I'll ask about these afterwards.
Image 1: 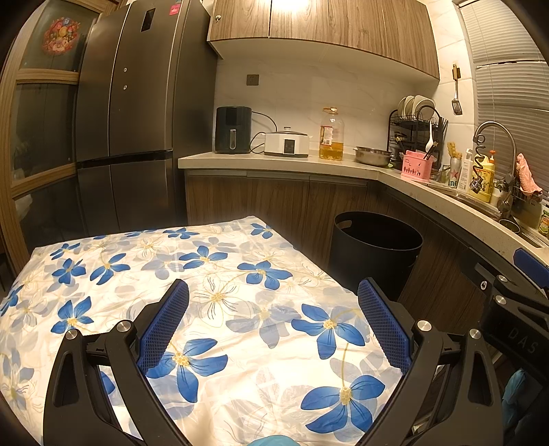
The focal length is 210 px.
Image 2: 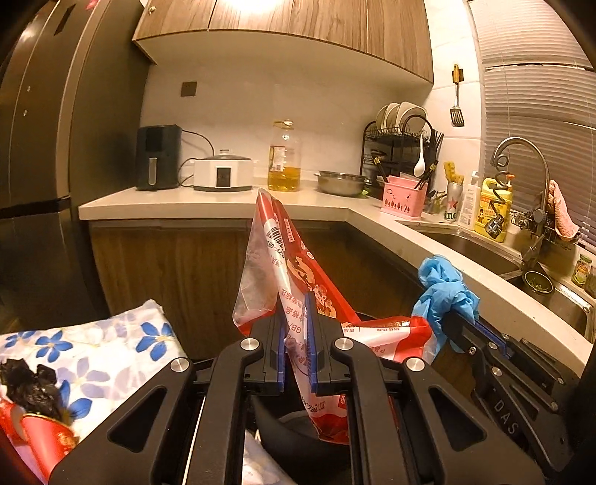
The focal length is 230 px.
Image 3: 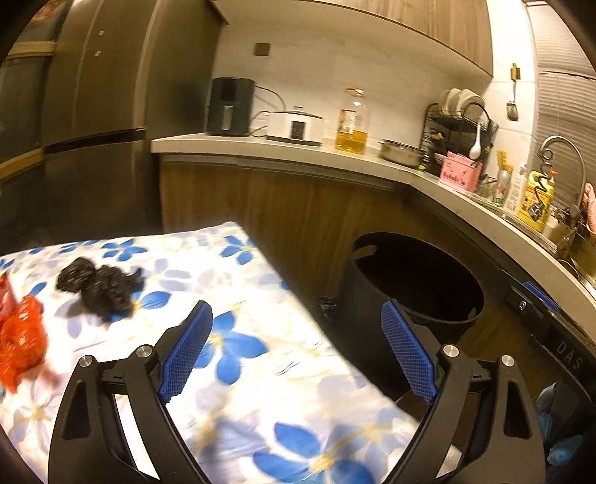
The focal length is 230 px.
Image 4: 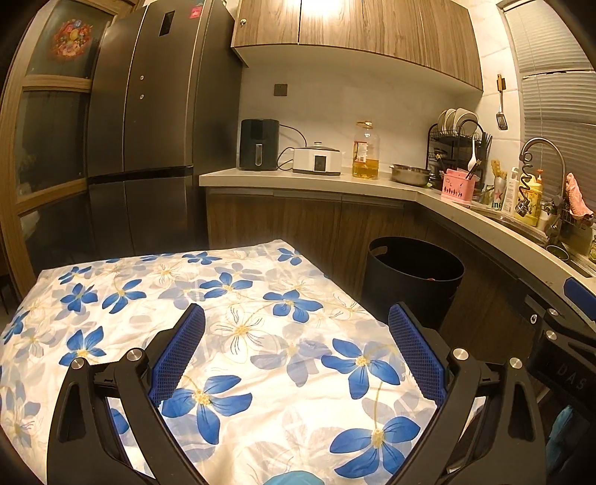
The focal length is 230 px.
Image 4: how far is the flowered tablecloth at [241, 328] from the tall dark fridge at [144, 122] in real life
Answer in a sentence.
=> It's about 37.5in.
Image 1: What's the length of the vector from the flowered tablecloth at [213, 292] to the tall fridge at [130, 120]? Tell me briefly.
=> Roughly 35.9in in a straight line.
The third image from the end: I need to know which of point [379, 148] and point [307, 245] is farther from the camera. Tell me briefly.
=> point [379, 148]
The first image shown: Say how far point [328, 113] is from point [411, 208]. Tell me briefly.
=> Around 32.1in, point to point.
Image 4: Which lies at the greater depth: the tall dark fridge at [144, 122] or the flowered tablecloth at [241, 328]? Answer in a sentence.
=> The tall dark fridge is farther.
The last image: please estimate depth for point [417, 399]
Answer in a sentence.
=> It's about 8.2in away.
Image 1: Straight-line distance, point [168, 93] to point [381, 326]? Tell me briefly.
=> Somewhere around 39.9in.
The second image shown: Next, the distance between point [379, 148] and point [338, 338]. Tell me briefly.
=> Somewhere around 56.2in.
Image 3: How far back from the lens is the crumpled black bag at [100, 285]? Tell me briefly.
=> Estimated at 7.3in.
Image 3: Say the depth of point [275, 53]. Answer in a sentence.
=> It's 38.0in away.
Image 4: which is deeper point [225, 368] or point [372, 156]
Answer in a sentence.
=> That would be point [372, 156].
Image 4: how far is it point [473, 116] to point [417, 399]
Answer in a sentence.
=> It comes to 56.1in.
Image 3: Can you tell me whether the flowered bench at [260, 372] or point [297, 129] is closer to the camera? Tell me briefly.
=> The flowered bench at [260, 372].
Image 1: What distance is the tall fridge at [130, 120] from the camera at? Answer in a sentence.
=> Its depth is about 28.8in.
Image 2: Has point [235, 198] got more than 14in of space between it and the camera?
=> yes
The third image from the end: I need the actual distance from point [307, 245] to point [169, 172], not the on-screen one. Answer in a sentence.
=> They're about 27.5in apart.
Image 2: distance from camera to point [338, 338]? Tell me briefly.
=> Roughly 3.4in.
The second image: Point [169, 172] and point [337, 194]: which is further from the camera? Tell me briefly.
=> Point [337, 194].
